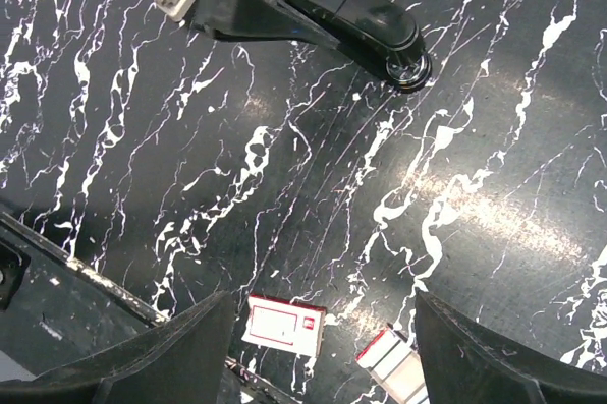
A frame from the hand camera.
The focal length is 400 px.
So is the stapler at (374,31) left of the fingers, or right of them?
Right.
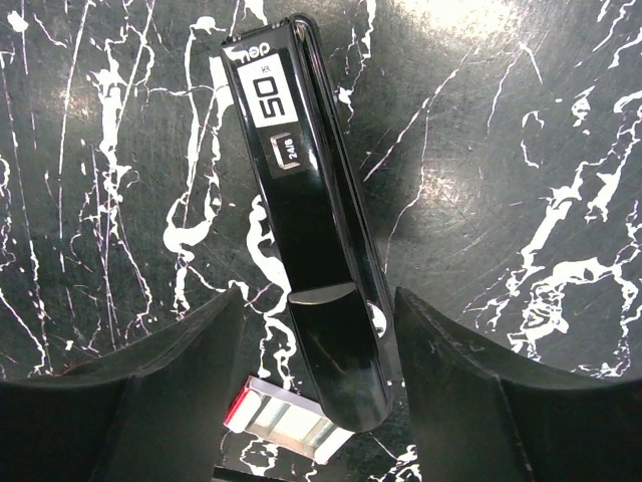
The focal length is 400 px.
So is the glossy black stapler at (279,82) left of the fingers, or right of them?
Left.
